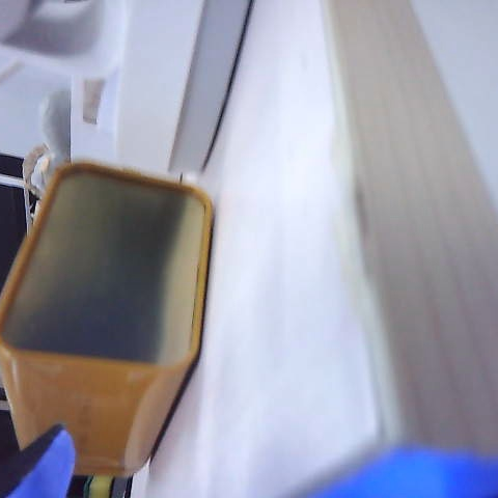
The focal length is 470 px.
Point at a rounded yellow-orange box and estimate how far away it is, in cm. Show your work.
Pixel: (98, 319)
Edge pixels: (8, 276), (196, 356)
Apparent size = sqrt((196 - 8)^2 + (356 - 276)^2) = 204 px
True size ≈ 6.4 cm
Depth = focal length * true size / apparent size = 470 * 6.4 / 204 = 14.7 cm
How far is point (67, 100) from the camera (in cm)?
51.7
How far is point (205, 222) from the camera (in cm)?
18.7
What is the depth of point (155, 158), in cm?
25.8
